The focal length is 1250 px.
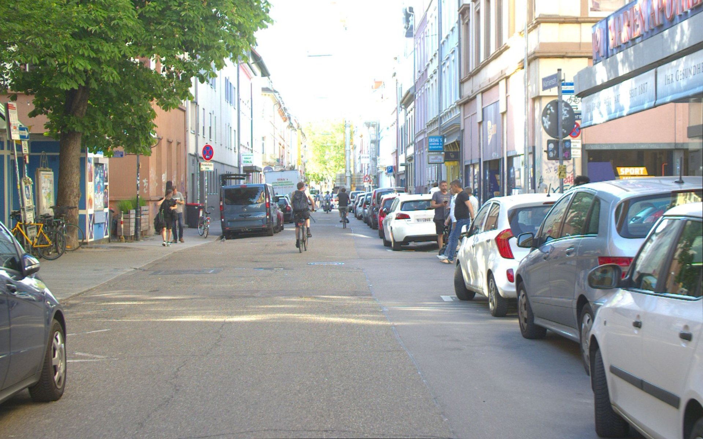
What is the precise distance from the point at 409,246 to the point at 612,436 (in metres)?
26.2

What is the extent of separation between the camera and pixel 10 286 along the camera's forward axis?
7.74m

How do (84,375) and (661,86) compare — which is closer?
(84,375)

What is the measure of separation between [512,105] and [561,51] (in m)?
6.84

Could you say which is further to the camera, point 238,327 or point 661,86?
point 661,86

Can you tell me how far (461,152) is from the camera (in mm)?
51945

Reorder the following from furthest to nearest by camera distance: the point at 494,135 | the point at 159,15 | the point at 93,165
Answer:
the point at 494,135, the point at 93,165, the point at 159,15

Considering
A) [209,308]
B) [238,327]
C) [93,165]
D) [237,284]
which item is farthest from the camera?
[93,165]

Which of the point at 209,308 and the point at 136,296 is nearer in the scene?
the point at 209,308

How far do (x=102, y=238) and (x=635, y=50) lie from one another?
69.3 ft

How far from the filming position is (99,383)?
1023 cm

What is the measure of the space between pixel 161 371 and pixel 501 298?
5683mm

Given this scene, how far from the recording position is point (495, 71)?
4401cm

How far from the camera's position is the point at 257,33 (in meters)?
29.8

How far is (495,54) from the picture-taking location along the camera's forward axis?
4428 cm

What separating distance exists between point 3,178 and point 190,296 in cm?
1530

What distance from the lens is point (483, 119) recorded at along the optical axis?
155ft

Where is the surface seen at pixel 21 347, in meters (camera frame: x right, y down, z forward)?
(-2.04, 0.82, 7.82)

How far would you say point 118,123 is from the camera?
3165cm

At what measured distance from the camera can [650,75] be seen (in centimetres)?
1655

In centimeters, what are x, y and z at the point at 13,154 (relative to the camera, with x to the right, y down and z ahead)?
(-863, -156, 3223)

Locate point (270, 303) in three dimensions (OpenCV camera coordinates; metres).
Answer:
(-1.08, 1.20, 17.19)

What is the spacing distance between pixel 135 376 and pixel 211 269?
47.6ft
